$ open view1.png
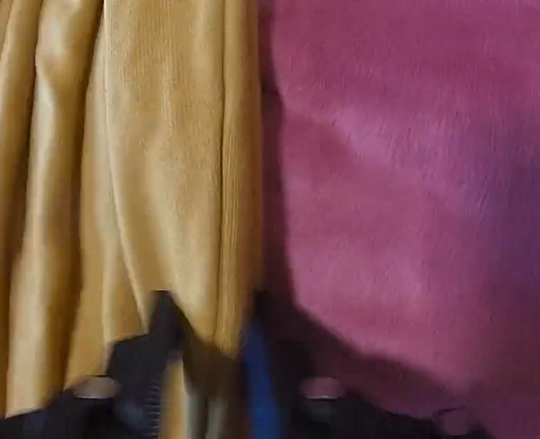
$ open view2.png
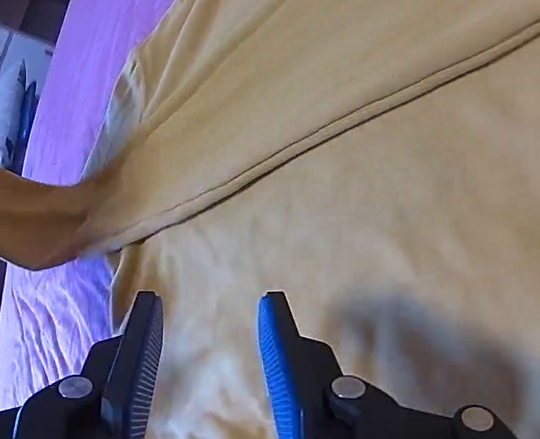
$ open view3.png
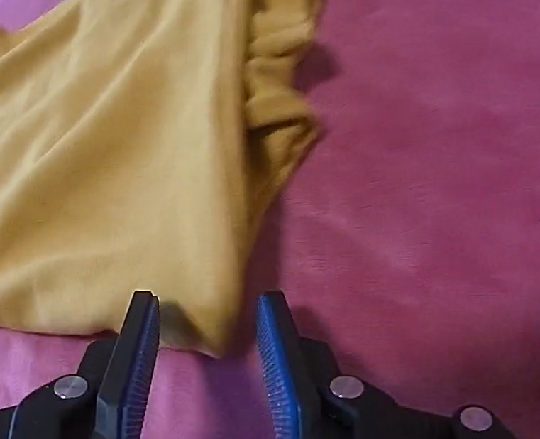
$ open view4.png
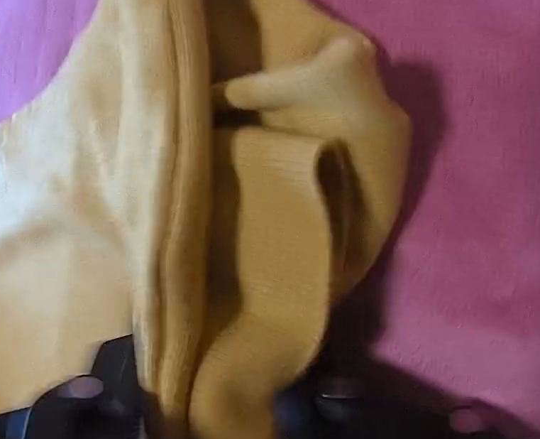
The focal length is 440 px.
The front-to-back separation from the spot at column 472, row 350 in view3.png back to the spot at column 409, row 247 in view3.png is 2.1cm.
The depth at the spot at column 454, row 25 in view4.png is 9.1cm.
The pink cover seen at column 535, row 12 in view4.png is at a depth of 7.7cm.
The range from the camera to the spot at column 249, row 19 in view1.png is 12.5cm.
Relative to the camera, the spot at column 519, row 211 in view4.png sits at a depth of 8.3cm.
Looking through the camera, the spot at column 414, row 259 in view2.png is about 14.7cm away.
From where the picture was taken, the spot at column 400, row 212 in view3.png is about 14.2cm away.
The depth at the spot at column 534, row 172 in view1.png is 9.8cm.
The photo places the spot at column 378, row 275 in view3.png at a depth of 13.5cm.
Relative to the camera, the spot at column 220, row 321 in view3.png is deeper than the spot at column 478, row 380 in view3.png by 2.2cm.
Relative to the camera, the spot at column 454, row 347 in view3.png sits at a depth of 11.8cm.
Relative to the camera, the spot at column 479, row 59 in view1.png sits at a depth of 10.4cm.
